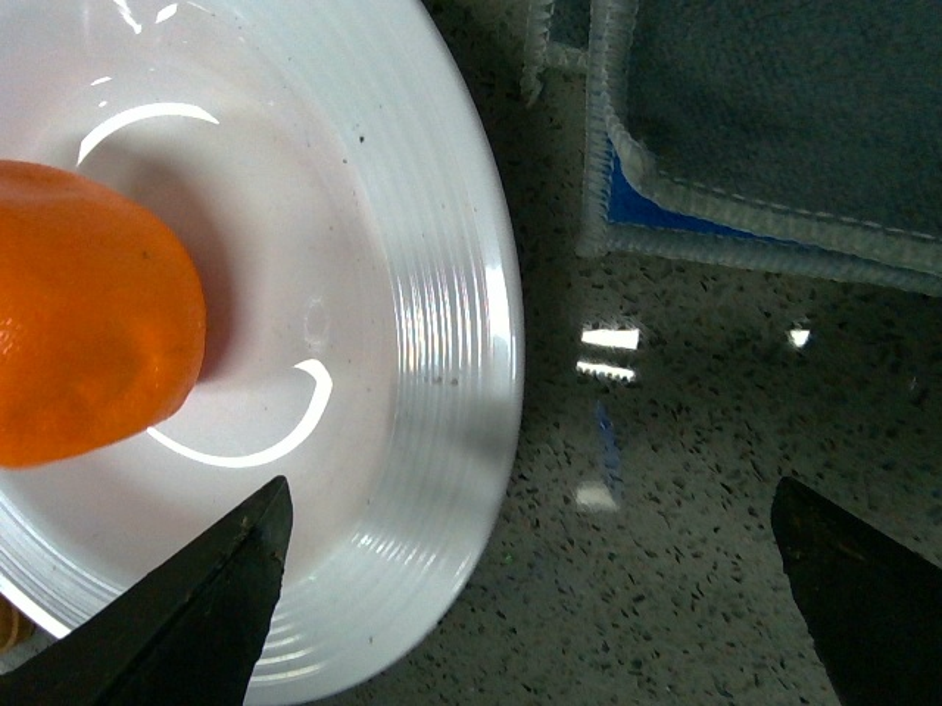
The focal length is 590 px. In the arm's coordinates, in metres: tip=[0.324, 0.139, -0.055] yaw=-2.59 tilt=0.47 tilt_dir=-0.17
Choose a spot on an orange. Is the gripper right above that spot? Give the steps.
Orange: at (103, 309)
Going straight down, the gripper lands at: (571, 416)
Gap right in the picture ≈ -0.091 m
Gap up in the picture ≈ 0.026 m
Picture right, in the arm's axes = (cos(yaw), sin(yaw)) = (cos(-2.59), sin(-2.59)) = (-0.852, -0.524)
Picture up, in the arm's axes = (-sin(yaw), cos(yaw)) = (0.524, -0.852)
Move = gap right × picture right + gap up × picture up = -0.091 × (-0.852, -0.524) + 0.026 × (0.524, -0.852) = (0.091, 0.026) m
Target = tip + move = (0.324, 0.139) + (0.091, 0.026) = (0.415, 0.165) m
Length of the move = √(0.091² + 0.026²) = 0.095 m
Lined up (within 0.02 m)? 0.095 ≥ 0.02, so no
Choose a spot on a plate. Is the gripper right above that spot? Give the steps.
Plate: at (302, 138)
Going straight down, the gripper lands at: (571, 416)
Gap right in the picture ≈ -0.062 m
Gap up in the picture ≈ 0.063 m
Picture right, in the arm's axes = (cos(yaw), sin(yaw)) = (cos(-2.59), sin(-2.59)) = (-0.852, -0.524)
Picture up, in the arm's axes = (-sin(yaw), cos(yaw)) = (0.524, -0.852)
Move = gap right × picture right + gap up × picture up = -0.062 × (-0.852, -0.524) + 0.063 × (0.524, -0.852) = (0.086, -0.021) m
Target = tip + move = (0.324, 0.139) + (0.086, -0.021) = (0.410, 0.118) m
Length of the move = √(0.086² + (-0.021)²) = 0.089 m
Lined up (within 0.02 m)? 0.089 ≥ 0.02, so no
